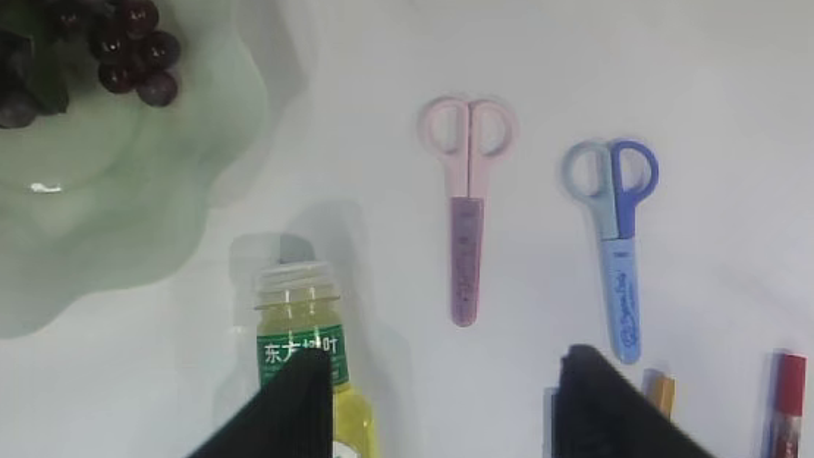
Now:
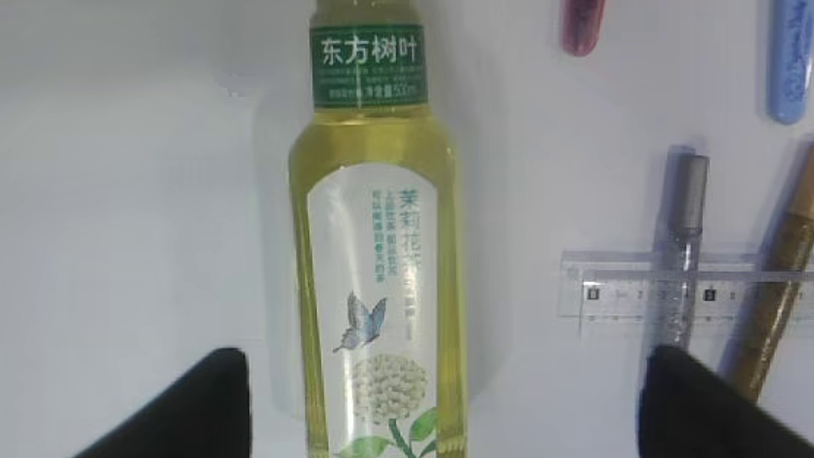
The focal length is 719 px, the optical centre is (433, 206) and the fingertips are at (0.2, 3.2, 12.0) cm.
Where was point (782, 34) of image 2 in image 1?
[613, 297]
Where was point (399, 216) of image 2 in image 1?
out of view
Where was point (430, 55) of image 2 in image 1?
[349, 344]
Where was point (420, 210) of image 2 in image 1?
out of view
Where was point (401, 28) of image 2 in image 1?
[324, 330]
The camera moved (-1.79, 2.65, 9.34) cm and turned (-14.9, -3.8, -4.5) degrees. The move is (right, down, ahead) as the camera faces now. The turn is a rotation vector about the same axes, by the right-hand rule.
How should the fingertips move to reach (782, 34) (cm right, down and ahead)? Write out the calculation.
Same point in image 1: (613, 297)
Lens distortion: small
Corrected for the turn = (613, 297) rotated by (14.9, 3.8, 4.5) degrees = (664, 125)
Disparity in x = 664 - 782 = -118 px
Pixels from centre = 664 - 433 = 231 px
Depth = (focal length * move right - pixels from centre * move ahead) / disparity = (719 * (-1.79) - 231 * 9.34) / (-118) = (-1287.01 - 2157.54) / (-118) = -3444.55 / (-118) = 29.2 cm
Right of the camera ~ 14.0 cm
Down from the camera ~ -6.9 cm
From the fingertips = (right, down, depth) - fingertips = (14.0, -6.9, 29.2) - (0.2, 3.2, 12.0) = (13.8, -10.1, 17.2) cm
Would the fingertips close on that exact spot? no
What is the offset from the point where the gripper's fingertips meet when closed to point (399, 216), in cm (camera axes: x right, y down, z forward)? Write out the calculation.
Same point in image 1: out of view, so can't triangulate
Depth by eye ~ 23.9 cm
Right of the camera = (x - centre x) * depth / focal length = (399 - 433) * 23.9 / 719 = -1.1 cm
Down from the camera = (y - centre y) * depth / focal length = (216 - 206) * 23.9 / 719 = 0.3 cm
From the fingertips = (right, down, depth) - fingertips = (-1.1, 0.3, 23.9) - (0.2, 3.2, 12.0) = (-1.3, -2.9, 11.9) cm
Would the fingertips close on that exact spot? no
